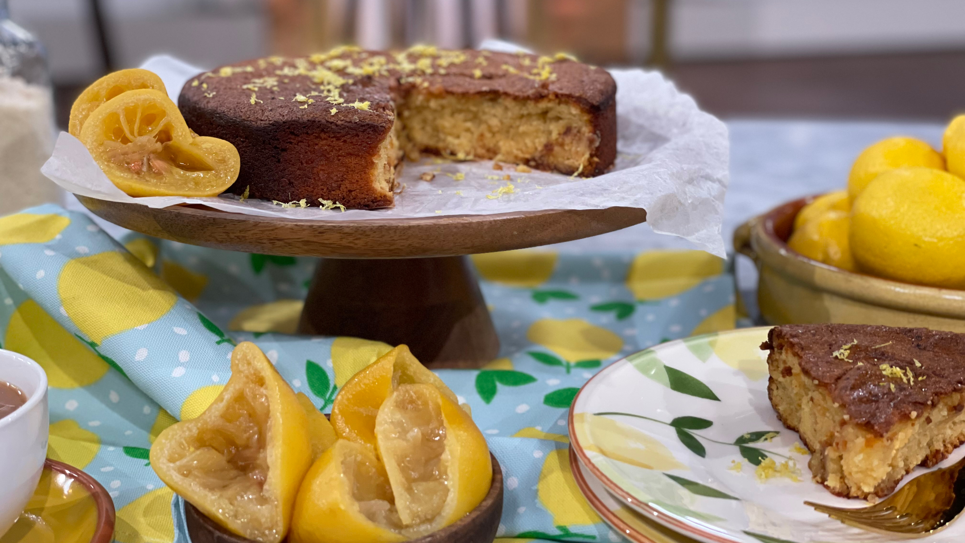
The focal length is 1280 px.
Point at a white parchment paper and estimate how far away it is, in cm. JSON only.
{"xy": [640, 170], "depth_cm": 67.9}
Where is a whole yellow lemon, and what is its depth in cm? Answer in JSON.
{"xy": [890, 160], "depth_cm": 70.9}
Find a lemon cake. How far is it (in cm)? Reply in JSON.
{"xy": [399, 116], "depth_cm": 82.5}
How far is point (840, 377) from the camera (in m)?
0.564
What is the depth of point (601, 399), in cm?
58.5
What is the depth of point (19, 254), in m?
0.649
